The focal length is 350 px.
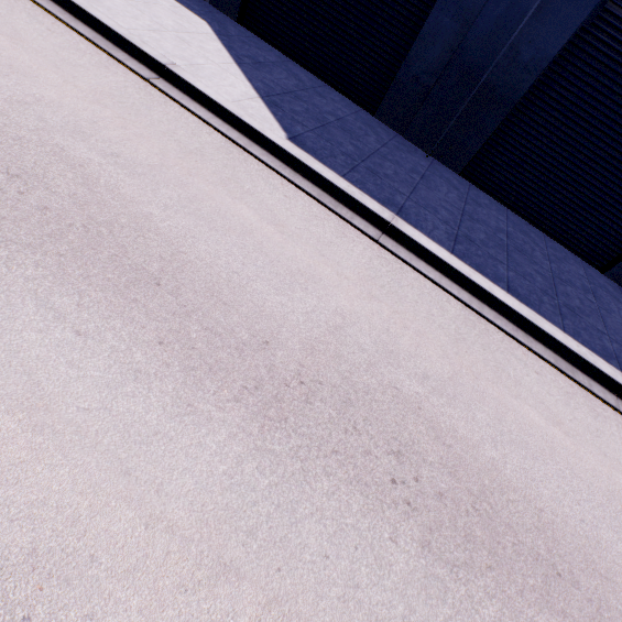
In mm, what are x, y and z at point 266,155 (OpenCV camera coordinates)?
(-806, -2786, 6396)

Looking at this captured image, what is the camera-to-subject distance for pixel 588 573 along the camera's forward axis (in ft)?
12.2

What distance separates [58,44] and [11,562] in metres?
7.48

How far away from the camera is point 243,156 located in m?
6.15

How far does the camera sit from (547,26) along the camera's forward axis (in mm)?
8306

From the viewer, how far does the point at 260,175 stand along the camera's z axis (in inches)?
236

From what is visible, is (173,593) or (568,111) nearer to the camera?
(173,593)

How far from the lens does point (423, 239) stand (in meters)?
6.49

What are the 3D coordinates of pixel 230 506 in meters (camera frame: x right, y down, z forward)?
(-0.61, 1.49, 2.61)

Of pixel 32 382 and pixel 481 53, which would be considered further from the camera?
pixel 481 53

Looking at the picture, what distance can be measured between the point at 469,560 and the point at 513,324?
4365 millimetres

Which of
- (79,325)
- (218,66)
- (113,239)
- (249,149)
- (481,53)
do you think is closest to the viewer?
(79,325)

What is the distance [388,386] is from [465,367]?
5.19 feet

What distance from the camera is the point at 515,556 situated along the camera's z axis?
11.4ft

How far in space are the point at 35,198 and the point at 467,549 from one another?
18.2ft

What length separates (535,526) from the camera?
12.5 feet

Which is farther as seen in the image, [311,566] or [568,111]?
[568,111]

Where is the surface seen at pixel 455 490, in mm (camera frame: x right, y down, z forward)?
(1478, 1852, 3640)

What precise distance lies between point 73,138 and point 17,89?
1104 mm

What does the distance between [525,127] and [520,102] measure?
62 centimetres

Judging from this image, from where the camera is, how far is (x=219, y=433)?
293 cm

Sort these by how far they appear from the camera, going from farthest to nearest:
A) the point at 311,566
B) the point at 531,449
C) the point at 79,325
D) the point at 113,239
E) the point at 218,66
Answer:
the point at 218,66 > the point at 531,449 > the point at 113,239 > the point at 79,325 > the point at 311,566

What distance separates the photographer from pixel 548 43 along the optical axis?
8.43 metres
